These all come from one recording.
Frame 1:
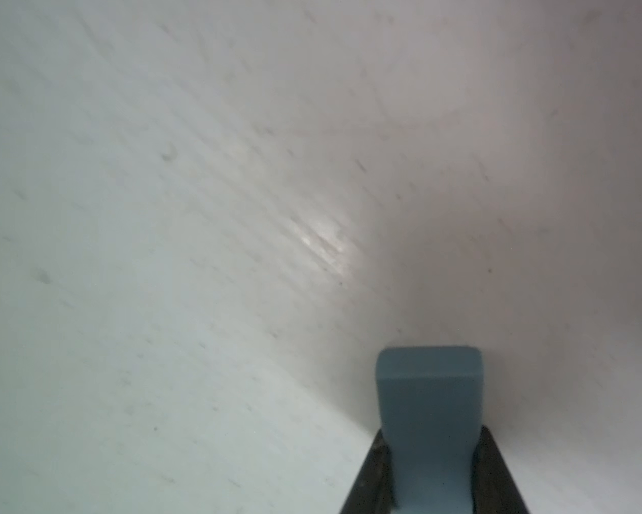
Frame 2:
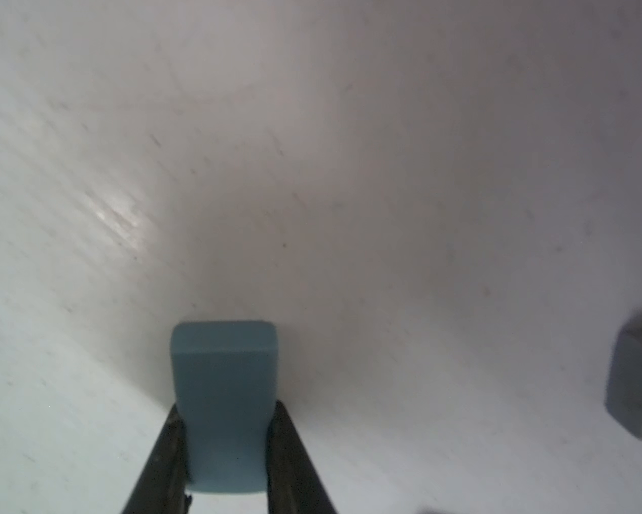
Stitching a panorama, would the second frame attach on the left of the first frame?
no

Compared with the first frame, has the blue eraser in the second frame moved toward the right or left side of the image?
left

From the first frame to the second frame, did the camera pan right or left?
right

